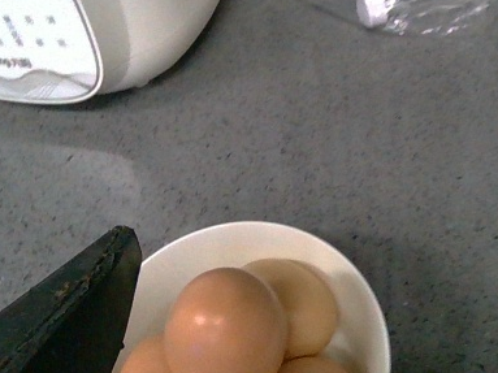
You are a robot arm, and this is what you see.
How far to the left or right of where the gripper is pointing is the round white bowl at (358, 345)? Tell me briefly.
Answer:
0.015 m right, roughly.
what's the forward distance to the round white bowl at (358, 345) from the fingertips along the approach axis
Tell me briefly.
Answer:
About 0.061 m.
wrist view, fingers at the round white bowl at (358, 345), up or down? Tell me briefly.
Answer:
Looks like down.
